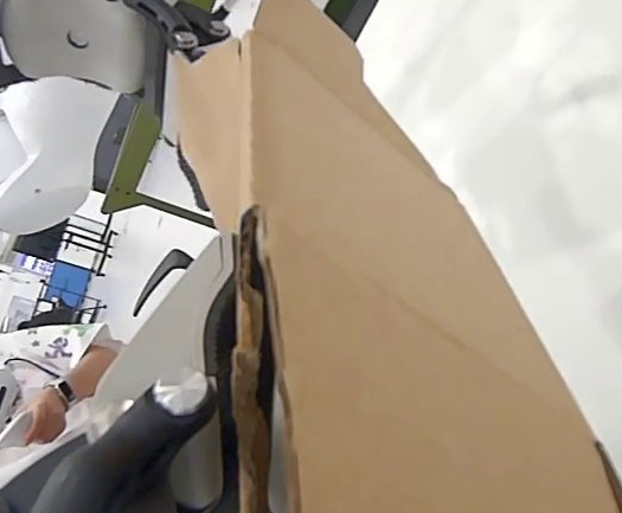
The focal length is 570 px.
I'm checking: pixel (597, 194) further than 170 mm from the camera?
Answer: yes
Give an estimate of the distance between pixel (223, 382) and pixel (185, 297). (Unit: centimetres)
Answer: Estimated: 2.0 cm.
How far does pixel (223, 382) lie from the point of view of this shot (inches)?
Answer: 3.6 in, roughly.
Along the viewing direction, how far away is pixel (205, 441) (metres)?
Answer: 0.082 m.
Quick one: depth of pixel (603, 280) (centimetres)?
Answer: 25.2 cm from the camera.
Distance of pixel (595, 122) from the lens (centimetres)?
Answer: It's 27.7 cm away.
